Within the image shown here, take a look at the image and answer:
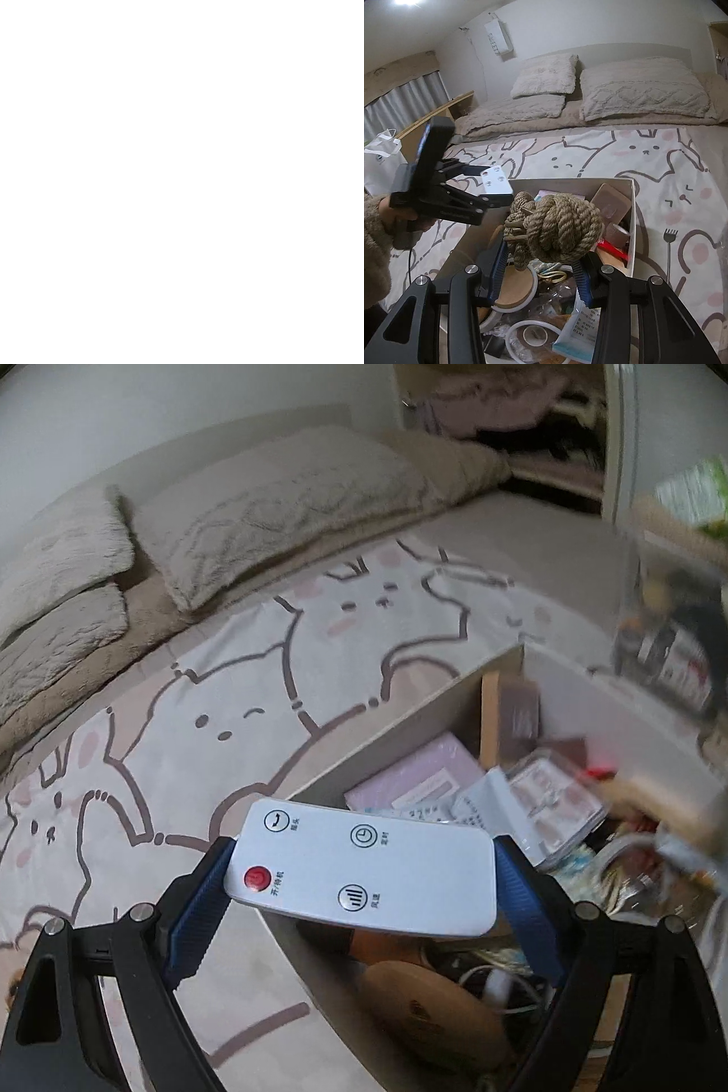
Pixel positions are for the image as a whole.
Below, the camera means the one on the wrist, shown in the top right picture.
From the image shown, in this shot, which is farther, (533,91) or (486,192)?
(533,91)

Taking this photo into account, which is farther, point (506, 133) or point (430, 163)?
point (506, 133)

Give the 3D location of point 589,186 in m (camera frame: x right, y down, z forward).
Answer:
(0.079, 0.007, 0.305)

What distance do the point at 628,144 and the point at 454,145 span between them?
3.631ft

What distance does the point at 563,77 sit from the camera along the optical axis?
0.830m

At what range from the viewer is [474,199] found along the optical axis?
196 mm

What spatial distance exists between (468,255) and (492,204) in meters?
0.129

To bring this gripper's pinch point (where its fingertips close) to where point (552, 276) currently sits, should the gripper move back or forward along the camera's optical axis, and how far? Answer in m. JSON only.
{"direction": "forward", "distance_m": 0.078}

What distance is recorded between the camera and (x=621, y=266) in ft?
0.678

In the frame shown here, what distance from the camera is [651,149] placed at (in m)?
0.486

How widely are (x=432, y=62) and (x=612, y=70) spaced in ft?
5.084

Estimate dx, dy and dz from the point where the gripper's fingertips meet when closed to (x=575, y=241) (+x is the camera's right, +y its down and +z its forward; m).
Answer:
(0.018, -0.016, -0.048)

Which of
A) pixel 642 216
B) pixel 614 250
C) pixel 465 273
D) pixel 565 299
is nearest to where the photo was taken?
pixel 465 273

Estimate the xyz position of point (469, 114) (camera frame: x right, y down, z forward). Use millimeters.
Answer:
(-512, -465, 1028)

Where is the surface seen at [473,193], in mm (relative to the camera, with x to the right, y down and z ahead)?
(-262, 40, 586)

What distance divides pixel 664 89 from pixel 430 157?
87.4 centimetres

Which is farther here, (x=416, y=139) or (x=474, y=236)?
(x=416, y=139)

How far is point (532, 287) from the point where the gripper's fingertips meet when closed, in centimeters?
10.1

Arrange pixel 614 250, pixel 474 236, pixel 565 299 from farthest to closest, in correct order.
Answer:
pixel 474 236
pixel 614 250
pixel 565 299

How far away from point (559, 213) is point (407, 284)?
0.527 m

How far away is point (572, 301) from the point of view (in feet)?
0.545

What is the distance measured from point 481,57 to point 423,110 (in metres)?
0.661

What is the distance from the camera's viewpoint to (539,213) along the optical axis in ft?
0.288

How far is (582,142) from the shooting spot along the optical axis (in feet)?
2.047

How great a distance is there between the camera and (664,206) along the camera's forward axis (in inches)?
12.30

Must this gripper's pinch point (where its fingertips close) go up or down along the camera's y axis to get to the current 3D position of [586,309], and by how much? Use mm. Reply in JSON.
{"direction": "down", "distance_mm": 92}

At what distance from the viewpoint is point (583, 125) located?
778 mm
